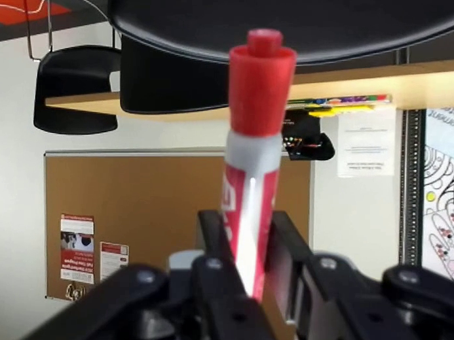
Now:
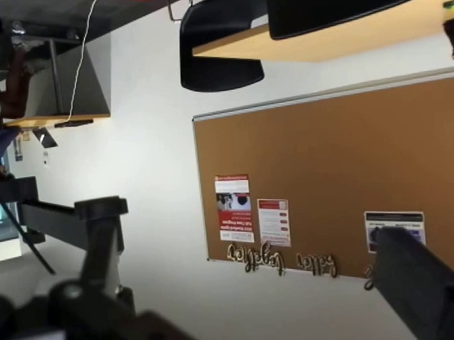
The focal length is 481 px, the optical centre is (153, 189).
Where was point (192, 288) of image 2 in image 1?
[26, 326]
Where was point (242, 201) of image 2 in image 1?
[85, 242]
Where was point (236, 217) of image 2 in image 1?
[78, 257]
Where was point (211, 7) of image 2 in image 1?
[72, 55]
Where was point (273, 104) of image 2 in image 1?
[124, 153]
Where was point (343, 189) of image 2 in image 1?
[179, 242]
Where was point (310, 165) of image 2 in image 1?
[152, 216]
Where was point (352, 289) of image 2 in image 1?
hidden
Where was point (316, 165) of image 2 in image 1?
[157, 217]
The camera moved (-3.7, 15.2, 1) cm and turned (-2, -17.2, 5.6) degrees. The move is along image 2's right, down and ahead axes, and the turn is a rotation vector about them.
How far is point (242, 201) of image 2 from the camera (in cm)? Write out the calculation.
In image 1: (85, 242)
Lens distortion: small
Corrected for the turn = (85, 242) rotated by (2, 17.2, -5.6) degrees = (235, 224)
Parallax in y = 224 - 201 = 23 px
Pixels from centre = 224 - 189 = 35 px
Depth = (focal length × move down - pixels from centre × move ahead) / parallax = (481 × 15.2 - 35 × 1) / 23 = (7311.2 - 35) / 23 = 7276.2 / 23 = 316.4 cm
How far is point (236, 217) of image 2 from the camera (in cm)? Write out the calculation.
In image 1: (78, 257)
Lens distortion: small
Corrected for the turn = (78, 257) rotated by (2, 17.2, -5.6) degrees = (229, 240)
Parallax in y = 240 - 217 = 23 px
Pixels from centre = 240 - 189 = 51 px
Depth = (focal length × move down - pixels from centre × move ahead) / parallax = (481 × 15.2 - 51 × 1) / 23 = (7311.2 - 51) / 23 = 7260.2 / 23 = 315.7 cm
